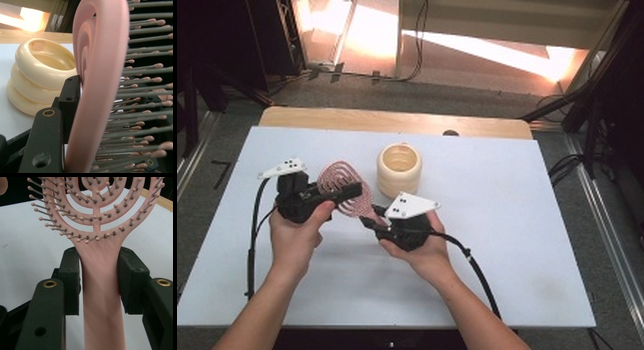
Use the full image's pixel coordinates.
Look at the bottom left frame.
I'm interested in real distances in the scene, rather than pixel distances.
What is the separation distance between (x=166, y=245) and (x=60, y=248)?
18.8 centimetres

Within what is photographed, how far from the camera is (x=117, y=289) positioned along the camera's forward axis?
95mm

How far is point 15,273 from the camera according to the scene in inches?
8.66

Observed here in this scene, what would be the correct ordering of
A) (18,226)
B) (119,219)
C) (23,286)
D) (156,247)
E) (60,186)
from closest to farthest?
1. (60,186)
2. (23,286)
3. (156,247)
4. (18,226)
5. (119,219)

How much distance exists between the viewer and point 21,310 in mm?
68

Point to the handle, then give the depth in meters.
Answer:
(101,296), 0.093 meters

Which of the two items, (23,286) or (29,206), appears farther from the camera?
(29,206)

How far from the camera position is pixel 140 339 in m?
0.164

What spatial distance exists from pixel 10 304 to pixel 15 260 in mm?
77

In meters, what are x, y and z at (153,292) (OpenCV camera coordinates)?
(0.029, 0.013, 0.067)

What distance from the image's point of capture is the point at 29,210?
34.8 cm

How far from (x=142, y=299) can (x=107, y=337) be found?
0.112ft

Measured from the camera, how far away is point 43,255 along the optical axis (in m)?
0.249

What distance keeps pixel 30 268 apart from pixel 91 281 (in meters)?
0.160

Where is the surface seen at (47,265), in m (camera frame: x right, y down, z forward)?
(-0.059, 0.003, 0.234)

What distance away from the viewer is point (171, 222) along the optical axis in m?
0.337

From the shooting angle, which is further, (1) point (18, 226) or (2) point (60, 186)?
(1) point (18, 226)

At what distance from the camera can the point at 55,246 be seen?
0.870 feet
